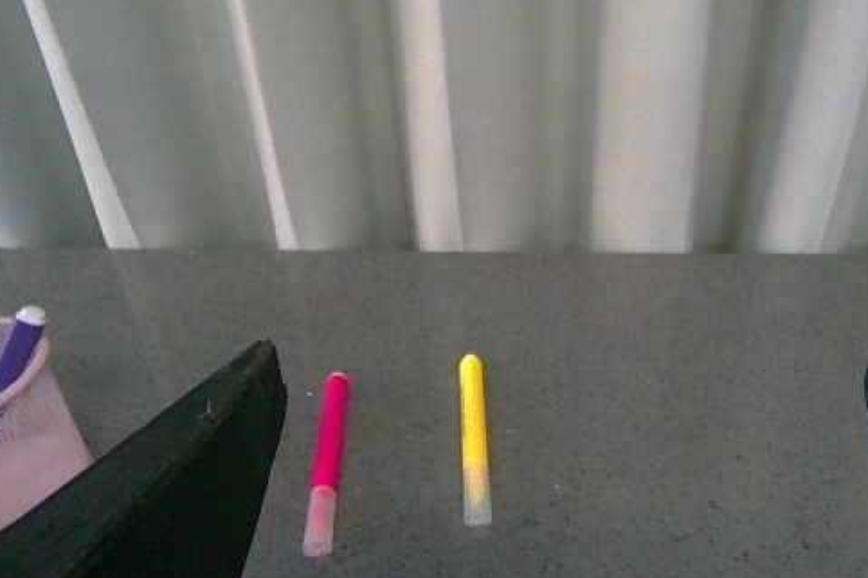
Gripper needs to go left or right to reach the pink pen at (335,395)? Left
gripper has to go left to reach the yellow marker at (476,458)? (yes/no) Yes
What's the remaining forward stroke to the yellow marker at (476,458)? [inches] ~8.8 in
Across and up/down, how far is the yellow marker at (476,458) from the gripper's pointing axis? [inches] Left: 1.1 in; down: 11.0 in
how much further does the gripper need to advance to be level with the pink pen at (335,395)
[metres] ~0.276 m
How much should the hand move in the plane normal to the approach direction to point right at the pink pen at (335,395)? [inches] Left: 4.9 in; down: 11.1 in
